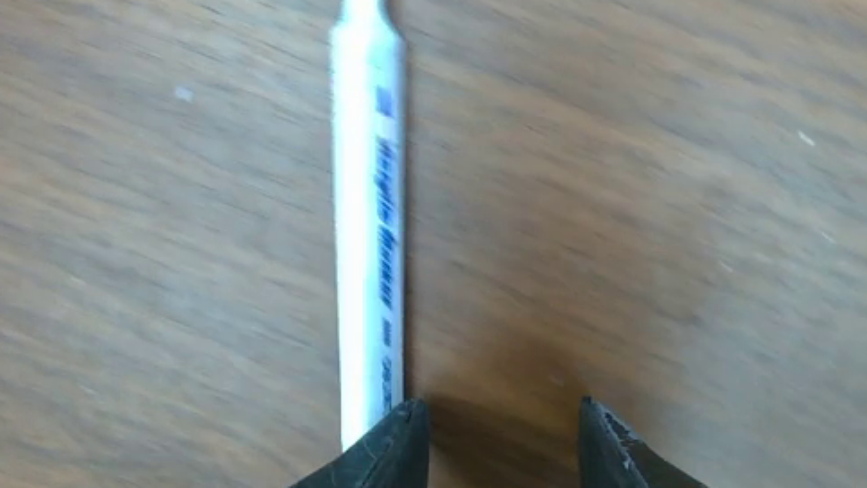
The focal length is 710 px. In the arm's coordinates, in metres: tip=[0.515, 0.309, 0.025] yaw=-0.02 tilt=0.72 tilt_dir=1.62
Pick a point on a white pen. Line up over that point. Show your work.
White pen: pixel (367, 40)
Spot straight below the gripper: (500, 408)
Gap right in the image ≈ -0.024 m
Gap up in the image ≈ 0.075 m
Image right, in the arm's axes = (cos(yaw), sin(yaw)) = (cos(-0.02), sin(-0.02)) = (1.000, -0.020)
Image up, in the arm's axes = (-sin(yaw), cos(yaw)) = (0.020, 1.000)
Move = gap right * image right + gap up * image up = -0.024 * (1.000, -0.020) + 0.075 * (0.020, 1.000) = (-0.022, 0.075) m
Target = tip + move = (0.515, 0.309) + (-0.022, 0.075) = (0.493, 0.384) m
Length of the move = sqrt((-0.022)^2 + 0.075^2) = 0.078 m
Lined up already (within 0.02 m)? 0.078 >= 0.02, so no
